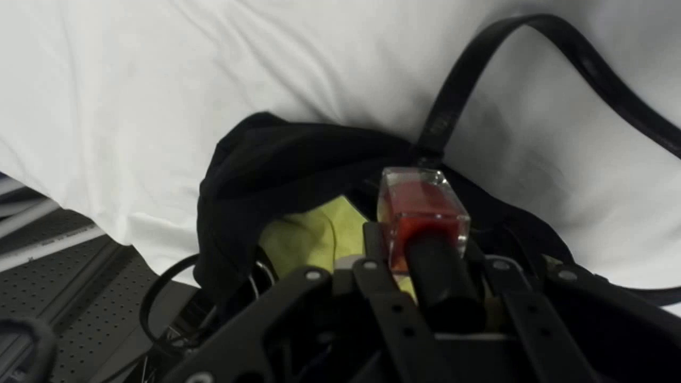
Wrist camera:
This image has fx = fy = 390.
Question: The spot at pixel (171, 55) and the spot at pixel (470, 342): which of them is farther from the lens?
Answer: the spot at pixel (171, 55)

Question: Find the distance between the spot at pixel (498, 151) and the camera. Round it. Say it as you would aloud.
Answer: thirty centimetres

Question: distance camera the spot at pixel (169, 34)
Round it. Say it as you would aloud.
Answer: thirty-three centimetres

